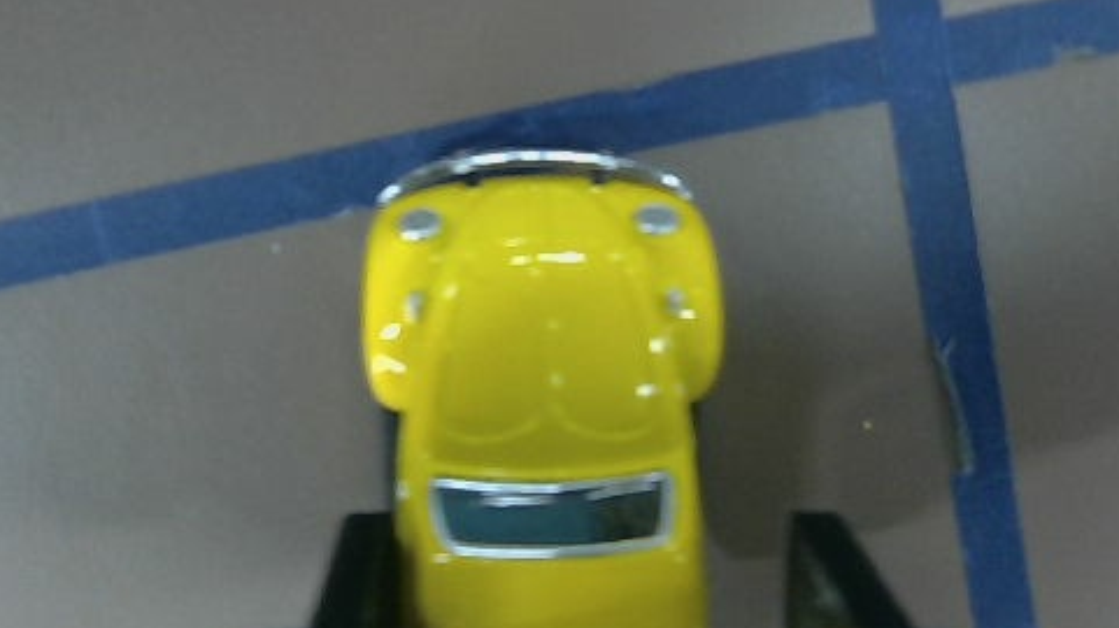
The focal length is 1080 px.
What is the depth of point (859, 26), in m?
0.165
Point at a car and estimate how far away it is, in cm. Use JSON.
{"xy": [540, 282], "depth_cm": 13.6}
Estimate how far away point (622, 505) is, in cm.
13.5
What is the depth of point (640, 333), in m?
0.137
